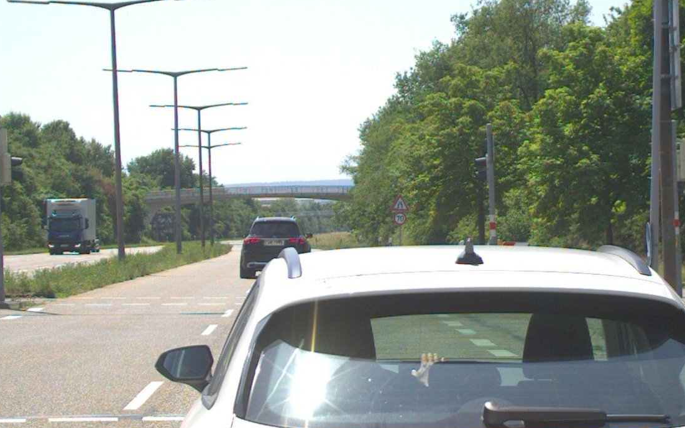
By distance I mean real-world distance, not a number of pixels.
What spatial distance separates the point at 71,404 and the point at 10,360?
19.6 feet

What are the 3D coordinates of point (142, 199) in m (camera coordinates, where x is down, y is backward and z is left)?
(-0.50, -70.62, 6.62)

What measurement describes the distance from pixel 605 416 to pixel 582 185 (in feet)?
198

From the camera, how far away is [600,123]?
66.5 meters

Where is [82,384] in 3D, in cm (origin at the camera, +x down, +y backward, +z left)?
(158, -1991, 243)

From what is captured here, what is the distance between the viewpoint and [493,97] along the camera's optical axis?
2882 inches

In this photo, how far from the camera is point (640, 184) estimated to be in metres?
63.9

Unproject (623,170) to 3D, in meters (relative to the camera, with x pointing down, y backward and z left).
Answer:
(-1.28, -63.50, -8.40)

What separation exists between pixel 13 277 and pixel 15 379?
24.9 m

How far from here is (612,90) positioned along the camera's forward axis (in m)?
64.5

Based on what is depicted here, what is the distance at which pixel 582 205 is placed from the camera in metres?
64.9

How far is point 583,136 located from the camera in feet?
212

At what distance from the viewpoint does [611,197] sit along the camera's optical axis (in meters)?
67.5

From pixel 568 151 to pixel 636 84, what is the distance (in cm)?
291

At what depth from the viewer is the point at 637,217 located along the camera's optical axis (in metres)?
63.8

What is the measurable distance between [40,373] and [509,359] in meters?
16.9

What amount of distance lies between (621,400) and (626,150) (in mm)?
59807

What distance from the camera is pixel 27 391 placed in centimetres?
1918
